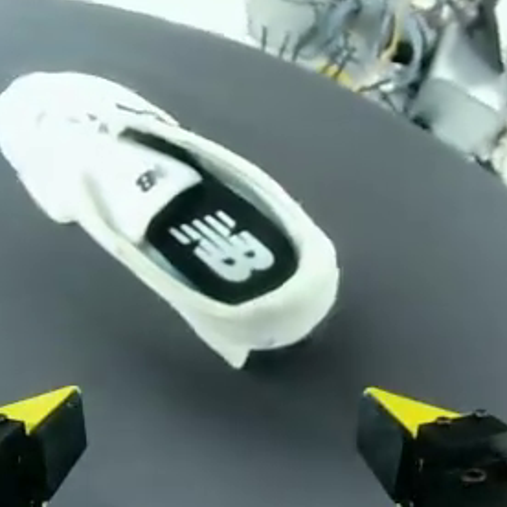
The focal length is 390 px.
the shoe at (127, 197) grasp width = 7.6 cm.
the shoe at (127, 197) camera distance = 19.2 cm.
